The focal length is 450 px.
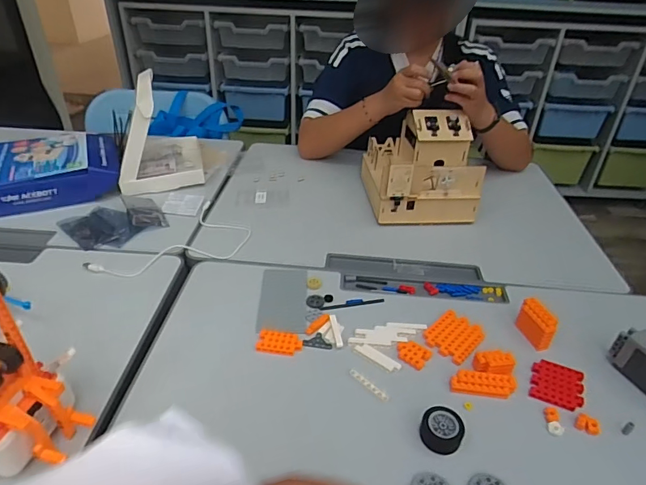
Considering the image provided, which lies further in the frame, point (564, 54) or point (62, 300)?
point (564, 54)

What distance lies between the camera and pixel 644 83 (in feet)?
6.398

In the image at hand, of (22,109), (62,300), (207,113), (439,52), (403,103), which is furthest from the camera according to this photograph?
(22,109)

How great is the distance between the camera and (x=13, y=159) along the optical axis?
837mm

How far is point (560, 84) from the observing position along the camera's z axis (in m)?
1.869

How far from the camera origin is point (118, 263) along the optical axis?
0.676 meters

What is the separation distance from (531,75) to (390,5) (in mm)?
1118

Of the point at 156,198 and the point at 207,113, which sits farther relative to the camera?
the point at 207,113

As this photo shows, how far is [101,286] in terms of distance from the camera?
633 mm

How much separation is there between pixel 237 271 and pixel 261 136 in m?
1.433

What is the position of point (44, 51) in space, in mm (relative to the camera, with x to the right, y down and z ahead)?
(-963, -662, 1556)

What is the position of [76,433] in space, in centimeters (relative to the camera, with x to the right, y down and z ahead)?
(-24.9, 19.4, 45.6)

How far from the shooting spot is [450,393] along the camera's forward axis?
1.673 feet

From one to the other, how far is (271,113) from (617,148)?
5.169ft

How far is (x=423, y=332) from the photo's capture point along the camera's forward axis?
23.00 inches

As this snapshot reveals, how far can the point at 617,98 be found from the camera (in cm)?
191.5

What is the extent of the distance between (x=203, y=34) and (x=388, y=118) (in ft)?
4.283

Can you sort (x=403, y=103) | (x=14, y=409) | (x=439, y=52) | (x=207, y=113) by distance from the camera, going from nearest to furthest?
(x=14, y=409) → (x=403, y=103) → (x=439, y=52) → (x=207, y=113)

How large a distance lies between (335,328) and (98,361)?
0.291 m

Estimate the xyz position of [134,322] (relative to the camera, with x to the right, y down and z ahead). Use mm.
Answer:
(-248, 105, 590)

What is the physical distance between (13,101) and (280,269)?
1561 mm

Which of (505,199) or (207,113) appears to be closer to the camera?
(505,199)

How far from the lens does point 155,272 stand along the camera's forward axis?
663 mm
